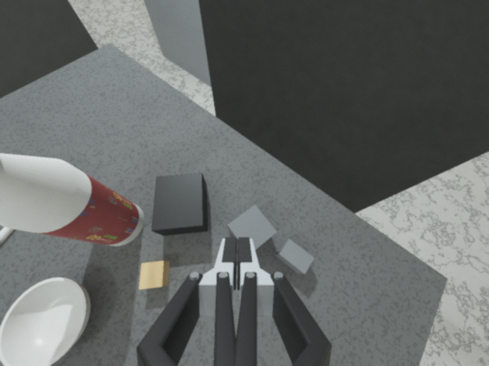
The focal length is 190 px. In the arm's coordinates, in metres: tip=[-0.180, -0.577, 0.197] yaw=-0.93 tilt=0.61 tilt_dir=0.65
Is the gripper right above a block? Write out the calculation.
Block: at (252, 226)
Spot straight below the gripper: (237, 256)
Offset right in the picture ~ 0.017 m
Offset up in the picture ~ 0.031 m
Picture right, in the arm's axes = (cos(yaw), sin(yaw)) = (cos(-0.93), sin(-0.93)) = (0.598, -0.802)
Picture up, in the arm's axes = (-sin(yaw), cos(yaw)) = (0.802, 0.598)
Move = offset right * picture right + offset up * picture up = 0.017 * (0.598, -0.802) + 0.031 * (0.802, 0.598) = (0.035, 0.005) m
Goal = tip + move = (-0.180, -0.577) + (0.035, 0.005) = (-0.145, -0.572) m
Length of the move = sqrt(0.035**2 + 0.005**2) = 0.035 m
Lined up (within 0.02 m)? 0.035 >= 0.02, so no
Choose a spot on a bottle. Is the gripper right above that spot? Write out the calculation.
Bottle: at (63, 202)
Spot straight below the gripper: (237, 256)
Offset right in the picture ~ -0.133 m
Offset up in the picture ~ 0.032 m
Picture right, in the arm's axes = (cos(yaw), sin(yaw)) = (cos(-0.93), sin(-0.93)) = (0.598, -0.802)
Picture up, in the arm's axes = (-sin(yaw), cos(yaw)) = (0.802, 0.598)
Move = offset right * picture right + offset up * picture up = -0.133 * (0.598, -0.802) + 0.032 * (0.802, 0.598) = (-0.054, 0.126) m
Goal = tip + move = (-0.180, -0.577) + (-0.054, 0.126) = (-0.234, -0.451) m
Length of the move = sqrt((-0.054)**2 + 0.126**2) = 0.137 m
Lined up (within 0.02 m)? 0.137 >= 0.02, so no
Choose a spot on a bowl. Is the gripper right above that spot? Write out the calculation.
Bowl: at (44, 323)
Spot straight below the gripper: (237, 256)
Offset right in the picture ~ -0.213 m
Offset up in the picture ~ -0.071 m
Picture right, in the arm's axes = (cos(yaw), sin(yaw)) = (cos(-0.93), sin(-0.93)) = (0.598, -0.802)
Picture up, in the arm's axes = (-sin(yaw), cos(yaw)) = (0.802, 0.598)
Move = offset right * picture right + offset up * picture up = -0.213 * (0.598, -0.802) + (-0.071) * (0.802, 0.598) = (-0.184, 0.128) m
Goal = tip + move = (-0.180, -0.577) + (-0.184, 0.128) = (-0.364, -0.449) m
Length of the move = sqrt((-0.184)**2 + 0.128**2) = 0.224 m
Lined up (within 0.02 m)? 0.224 >= 0.02, so no
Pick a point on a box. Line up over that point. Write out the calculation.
Box: at (180, 204)
Spot straight below the gripper: (237, 256)
Offset right in the picture ~ -0.071 m
Offset up in the picture ~ 0.058 m
Picture right, in the arm's axes = (cos(yaw), sin(yaw)) = (cos(-0.93), sin(-0.93)) = (0.598, -0.802)
Picture up, in the arm's axes = (-sin(yaw), cos(yaw)) = (0.802, 0.598)
Move = offset right * picture right + offset up * picture up = -0.071 * (0.598, -0.802) + 0.058 * (0.802, 0.598) = (0.004, 0.092) m
Goal = tip + move = (-0.180, -0.577) + (0.004, 0.092) = (-0.176, -0.485) m
Length of the move = sqrt(0.004**2 + 0.092**2) = 0.092 m
Lined up already (within 0.02 m)? 0.092 >= 0.02, so no
